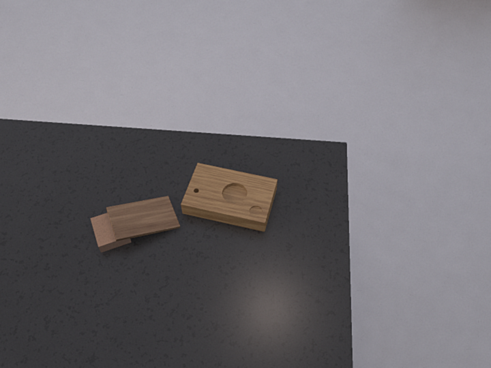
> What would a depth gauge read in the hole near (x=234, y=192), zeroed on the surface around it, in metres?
0.010
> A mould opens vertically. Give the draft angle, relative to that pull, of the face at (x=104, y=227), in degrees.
90
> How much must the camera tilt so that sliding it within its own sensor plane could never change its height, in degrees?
36
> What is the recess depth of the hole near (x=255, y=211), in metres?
0.004
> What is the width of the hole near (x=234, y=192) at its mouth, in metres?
0.051
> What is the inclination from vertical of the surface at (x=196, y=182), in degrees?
90
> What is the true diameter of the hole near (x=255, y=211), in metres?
0.026
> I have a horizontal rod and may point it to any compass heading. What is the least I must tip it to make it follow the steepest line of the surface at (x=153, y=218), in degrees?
13
